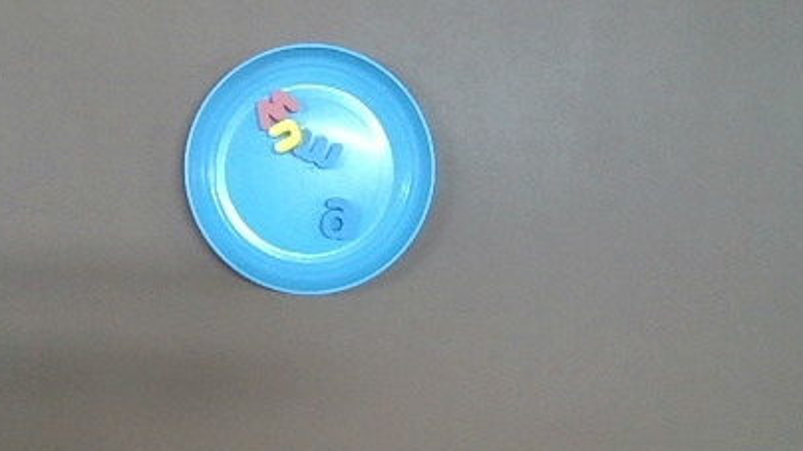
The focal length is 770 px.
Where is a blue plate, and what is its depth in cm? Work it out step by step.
Position in the image: (311, 169)
Edge pixels: (185, 168), (434, 168)
Apparent size = 434 − 185 = 249 px
Real size ≈ 19.8 cm
Depth = focal length × real size ÷ apparent size = 770 × 19.8 ÷ 249 = 61.2 cm
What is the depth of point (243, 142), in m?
0.626
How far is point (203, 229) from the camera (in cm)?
61.7
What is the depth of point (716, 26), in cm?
61.3
